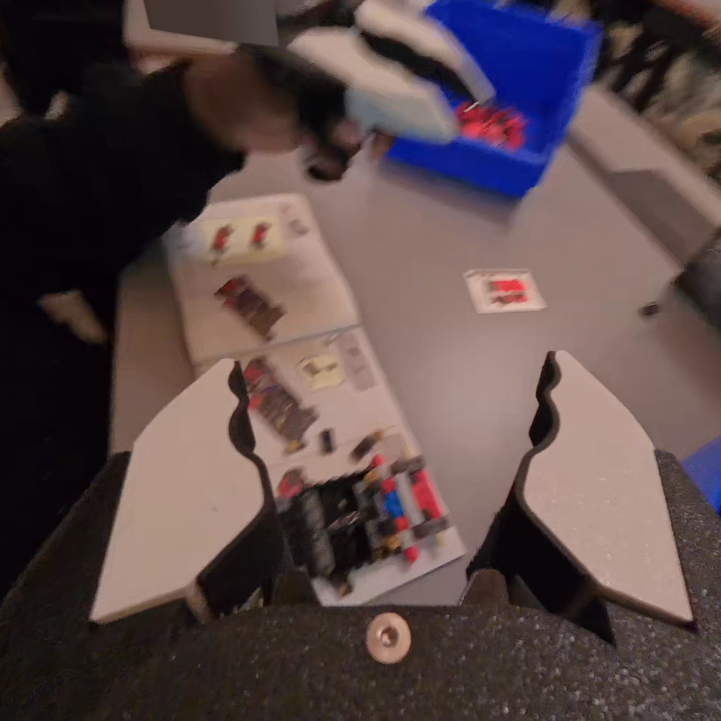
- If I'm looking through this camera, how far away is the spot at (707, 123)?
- 246.9 cm from the camera.
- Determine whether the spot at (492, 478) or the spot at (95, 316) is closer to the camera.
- That would be the spot at (492, 478).
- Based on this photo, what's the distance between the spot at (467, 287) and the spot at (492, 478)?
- Around 18.7 cm.
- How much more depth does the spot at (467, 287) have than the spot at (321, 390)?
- Estimated 7.8 cm.
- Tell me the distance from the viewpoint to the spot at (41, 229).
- Somewhere near 30.2 cm.
